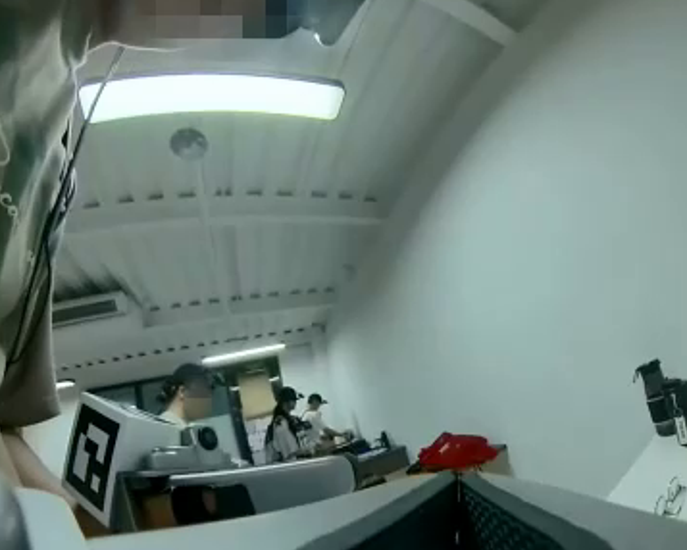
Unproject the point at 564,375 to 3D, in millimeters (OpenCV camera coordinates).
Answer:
(950, 430, 967)

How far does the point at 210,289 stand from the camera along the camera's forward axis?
3.562m

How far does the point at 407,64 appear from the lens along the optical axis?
62.79 inches

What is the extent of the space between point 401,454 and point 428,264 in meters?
1.869

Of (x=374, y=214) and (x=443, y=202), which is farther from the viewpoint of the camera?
(x=374, y=214)

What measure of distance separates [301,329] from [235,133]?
147.78 inches

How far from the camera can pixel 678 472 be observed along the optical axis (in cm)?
25.9

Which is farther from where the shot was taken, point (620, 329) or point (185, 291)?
point (185, 291)

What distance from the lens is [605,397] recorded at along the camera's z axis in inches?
30.23

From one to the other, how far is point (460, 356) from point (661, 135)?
155.5 cm

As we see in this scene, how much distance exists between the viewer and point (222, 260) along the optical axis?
124.28 inches

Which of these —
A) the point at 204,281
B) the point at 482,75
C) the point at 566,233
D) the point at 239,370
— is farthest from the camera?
the point at 239,370

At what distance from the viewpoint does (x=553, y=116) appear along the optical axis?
103.3cm

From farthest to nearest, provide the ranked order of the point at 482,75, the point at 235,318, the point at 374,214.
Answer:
the point at 235,318
the point at 374,214
the point at 482,75

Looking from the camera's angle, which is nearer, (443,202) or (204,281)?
(443,202)

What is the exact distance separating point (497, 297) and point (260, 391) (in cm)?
464.1

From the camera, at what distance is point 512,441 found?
1.241 metres

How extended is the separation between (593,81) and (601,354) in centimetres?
116.9

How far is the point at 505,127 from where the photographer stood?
4.312ft

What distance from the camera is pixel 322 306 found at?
13.872ft

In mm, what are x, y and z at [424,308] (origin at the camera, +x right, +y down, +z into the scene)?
(576, 239, 2064)

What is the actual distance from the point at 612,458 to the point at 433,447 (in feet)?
3.448

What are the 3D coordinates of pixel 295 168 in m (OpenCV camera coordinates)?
(-0.375, -0.783, 2.261)
